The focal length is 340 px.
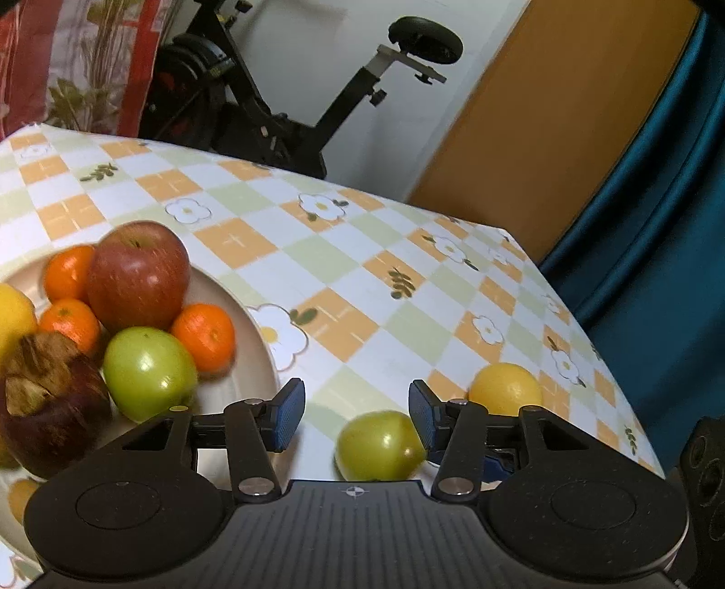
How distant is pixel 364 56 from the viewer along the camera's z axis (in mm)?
924

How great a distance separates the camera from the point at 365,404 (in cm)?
21.3

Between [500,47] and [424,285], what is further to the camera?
[500,47]

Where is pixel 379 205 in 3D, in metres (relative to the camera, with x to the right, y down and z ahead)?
(0.033, -0.134, 0.440)

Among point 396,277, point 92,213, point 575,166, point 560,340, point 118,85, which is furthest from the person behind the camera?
point 118,85

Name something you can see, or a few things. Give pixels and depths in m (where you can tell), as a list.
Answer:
- dark mangosteen (49, 399)
- cream plate (254, 344): 0.180 m
- big red apple (137, 276): 0.135 m

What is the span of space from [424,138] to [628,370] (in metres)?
0.986

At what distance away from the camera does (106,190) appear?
23.8 centimetres

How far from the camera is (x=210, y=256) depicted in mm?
243

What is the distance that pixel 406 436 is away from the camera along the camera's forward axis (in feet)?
0.464

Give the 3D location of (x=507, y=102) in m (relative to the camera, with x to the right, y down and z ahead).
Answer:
(0.269, -0.358, 0.475)

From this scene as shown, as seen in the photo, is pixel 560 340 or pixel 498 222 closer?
pixel 560 340

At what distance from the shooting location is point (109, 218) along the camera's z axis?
220 mm

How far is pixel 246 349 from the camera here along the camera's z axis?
18.1 cm

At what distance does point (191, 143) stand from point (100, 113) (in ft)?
1.176

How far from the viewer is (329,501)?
57 mm

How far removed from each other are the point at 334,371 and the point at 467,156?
0.514m

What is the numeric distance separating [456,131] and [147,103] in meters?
1.000
